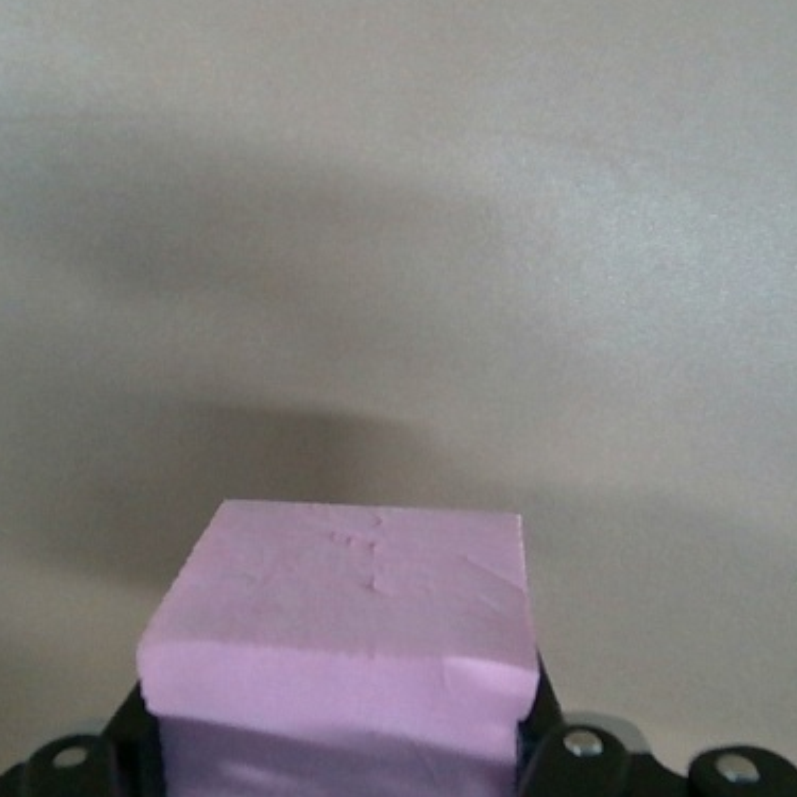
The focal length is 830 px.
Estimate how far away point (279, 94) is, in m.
0.24
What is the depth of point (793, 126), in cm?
23.7
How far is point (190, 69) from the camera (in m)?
0.24
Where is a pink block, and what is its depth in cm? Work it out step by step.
Position in the image: (336, 657)
Endpoints: (143, 685), (534, 685)
Span in pixels = 534 − 143 = 391 px
Actual span ≈ 5.8 cm
Distance = focal length × actual span / span in pixels = 830 × 5.8 / 391 = 12.3 cm
